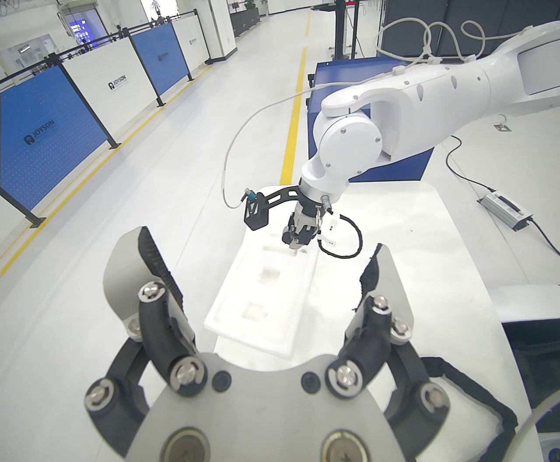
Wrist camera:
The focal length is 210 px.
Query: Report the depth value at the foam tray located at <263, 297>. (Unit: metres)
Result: 0.5 metres
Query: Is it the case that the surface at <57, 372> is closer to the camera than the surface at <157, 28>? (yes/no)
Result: yes
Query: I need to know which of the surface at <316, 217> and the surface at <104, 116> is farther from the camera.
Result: the surface at <104, 116>
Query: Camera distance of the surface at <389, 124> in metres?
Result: 0.3 metres
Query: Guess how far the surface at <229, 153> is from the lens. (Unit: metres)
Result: 2.2 metres
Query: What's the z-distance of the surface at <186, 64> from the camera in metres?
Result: 4.4 metres
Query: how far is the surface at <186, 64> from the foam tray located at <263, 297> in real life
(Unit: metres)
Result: 5.8 metres
